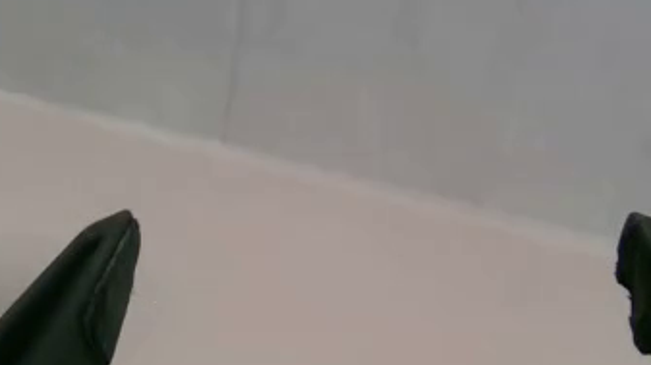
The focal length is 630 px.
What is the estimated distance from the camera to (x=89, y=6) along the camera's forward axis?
2.591 feet

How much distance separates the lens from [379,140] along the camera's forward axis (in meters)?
0.812

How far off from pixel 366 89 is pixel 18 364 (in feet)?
2.391

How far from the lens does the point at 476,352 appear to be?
0.478m

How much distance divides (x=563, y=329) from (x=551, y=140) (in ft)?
1.073

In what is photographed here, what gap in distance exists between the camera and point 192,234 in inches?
21.27

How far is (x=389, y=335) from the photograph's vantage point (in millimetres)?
476

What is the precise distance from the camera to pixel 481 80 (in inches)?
30.27

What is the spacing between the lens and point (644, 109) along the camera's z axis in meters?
0.761

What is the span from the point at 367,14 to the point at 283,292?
15.33 inches

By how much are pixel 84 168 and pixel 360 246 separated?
270 millimetres

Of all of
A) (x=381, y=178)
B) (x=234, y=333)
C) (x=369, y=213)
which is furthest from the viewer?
(x=381, y=178)

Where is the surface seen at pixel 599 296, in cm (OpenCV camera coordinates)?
(25.8, 10.7, 58.1)

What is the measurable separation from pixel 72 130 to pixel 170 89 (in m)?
0.179

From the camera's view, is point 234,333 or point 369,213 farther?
point 369,213

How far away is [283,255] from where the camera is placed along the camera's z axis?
53.9cm

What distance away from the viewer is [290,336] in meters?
0.455

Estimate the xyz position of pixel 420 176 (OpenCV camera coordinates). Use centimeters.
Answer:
(12.1, -0.6, 81.3)

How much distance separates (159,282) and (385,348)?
179 millimetres

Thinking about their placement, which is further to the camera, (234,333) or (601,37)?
(601,37)

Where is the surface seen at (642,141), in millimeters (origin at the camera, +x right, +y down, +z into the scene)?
(390, -49, 778)

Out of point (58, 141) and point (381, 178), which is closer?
point (58, 141)

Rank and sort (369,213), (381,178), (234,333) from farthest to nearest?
(381,178) > (369,213) > (234,333)
